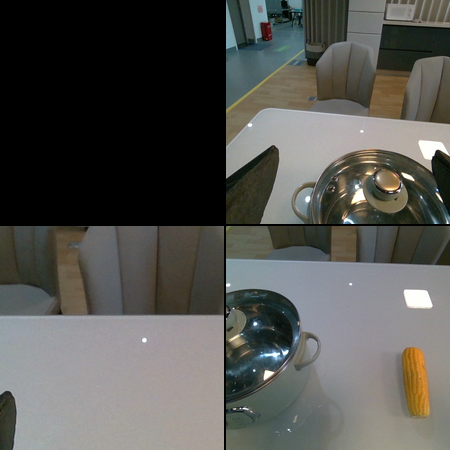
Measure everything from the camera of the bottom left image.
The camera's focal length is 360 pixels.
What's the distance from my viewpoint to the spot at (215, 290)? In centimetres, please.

99.2 centimetres

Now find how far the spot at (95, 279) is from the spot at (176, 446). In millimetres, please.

596 millimetres

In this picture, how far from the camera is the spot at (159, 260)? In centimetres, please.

103.0 centimetres

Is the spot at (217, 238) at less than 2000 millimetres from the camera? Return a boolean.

true

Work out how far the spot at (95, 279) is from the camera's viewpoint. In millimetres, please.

1003 millimetres

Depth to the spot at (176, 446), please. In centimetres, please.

52.1 centimetres

